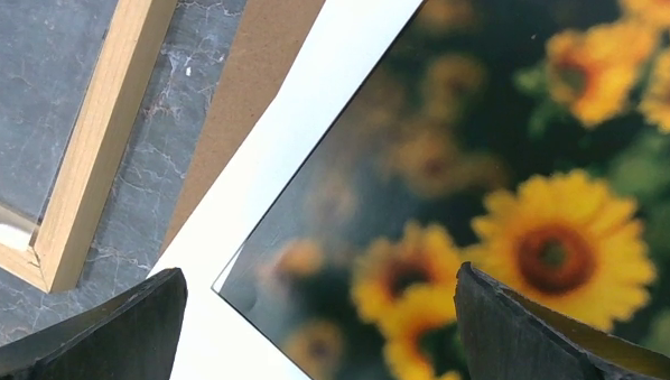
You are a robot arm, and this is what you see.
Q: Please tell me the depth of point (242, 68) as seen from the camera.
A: 198 mm.
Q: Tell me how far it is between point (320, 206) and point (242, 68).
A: 65 mm.
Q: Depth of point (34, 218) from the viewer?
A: 220 mm.
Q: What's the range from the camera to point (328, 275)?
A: 184 mm.
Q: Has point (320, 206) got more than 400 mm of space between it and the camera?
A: No.
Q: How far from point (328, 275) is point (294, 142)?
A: 53 mm.
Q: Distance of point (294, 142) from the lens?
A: 190 mm.
